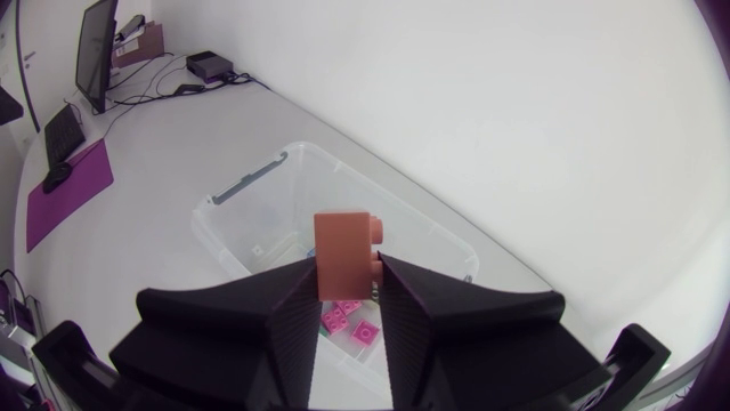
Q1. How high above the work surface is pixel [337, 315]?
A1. 1.1 in

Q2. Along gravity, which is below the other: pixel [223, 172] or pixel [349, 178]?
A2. Pixel [223, 172]

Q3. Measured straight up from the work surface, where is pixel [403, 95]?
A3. 7.0 in

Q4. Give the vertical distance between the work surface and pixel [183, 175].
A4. 0.0 in

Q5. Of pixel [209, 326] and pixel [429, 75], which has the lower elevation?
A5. Pixel [429, 75]

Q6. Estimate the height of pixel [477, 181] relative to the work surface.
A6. 3.8 in

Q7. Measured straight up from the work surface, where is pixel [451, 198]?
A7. 0.7 in

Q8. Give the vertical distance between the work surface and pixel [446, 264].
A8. 5.7 in

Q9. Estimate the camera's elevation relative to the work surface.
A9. 15.5 in

